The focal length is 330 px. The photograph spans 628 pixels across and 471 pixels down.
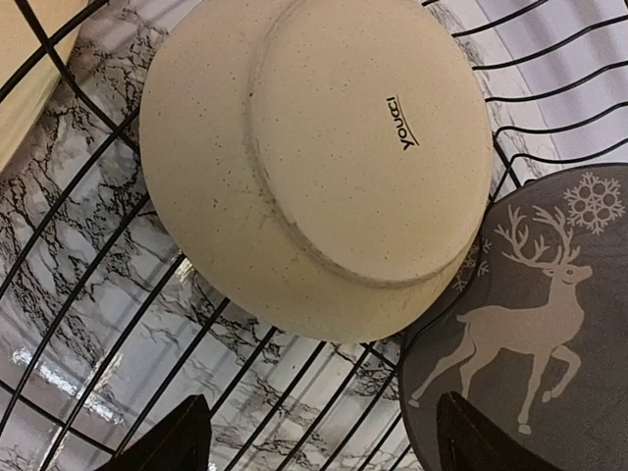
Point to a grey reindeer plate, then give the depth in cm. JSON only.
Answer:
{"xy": [530, 324], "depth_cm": 15.0}

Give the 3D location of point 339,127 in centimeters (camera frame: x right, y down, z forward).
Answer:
(0.7, -4.1, 11.2)

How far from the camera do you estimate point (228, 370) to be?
157mm

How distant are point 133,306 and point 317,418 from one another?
0.124 meters

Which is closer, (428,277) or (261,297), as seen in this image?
(261,297)

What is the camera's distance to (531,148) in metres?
0.279

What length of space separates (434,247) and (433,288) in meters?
0.026

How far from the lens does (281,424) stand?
17.2 centimetres

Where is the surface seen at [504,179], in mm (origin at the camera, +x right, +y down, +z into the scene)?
(161, -55, 255)

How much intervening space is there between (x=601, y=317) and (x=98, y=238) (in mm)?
245

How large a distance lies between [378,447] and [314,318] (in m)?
0.151

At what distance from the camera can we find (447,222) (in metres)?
0.143

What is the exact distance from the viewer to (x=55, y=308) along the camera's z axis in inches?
4.58

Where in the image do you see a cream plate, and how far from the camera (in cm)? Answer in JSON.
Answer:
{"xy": [324, 147], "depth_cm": 11.0}

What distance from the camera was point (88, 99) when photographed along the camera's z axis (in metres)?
0.116

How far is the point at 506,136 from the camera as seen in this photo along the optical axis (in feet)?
0.839

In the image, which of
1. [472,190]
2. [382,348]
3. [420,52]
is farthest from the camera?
[382,348]

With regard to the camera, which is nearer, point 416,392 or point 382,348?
point 416,392

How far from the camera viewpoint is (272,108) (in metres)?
0.099
